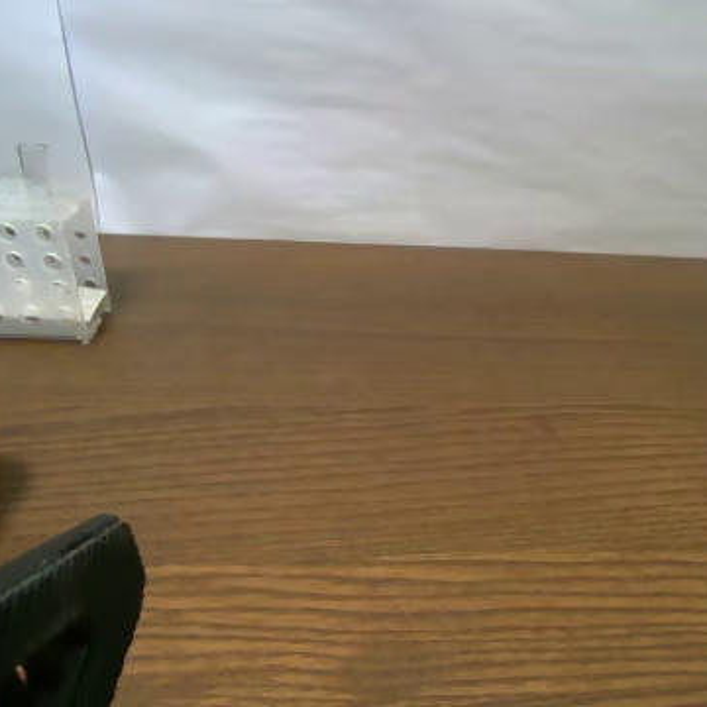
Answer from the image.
### Robot, how far are your fingertips from the rack at x=32, y=165? A rough figure will do.
17 in

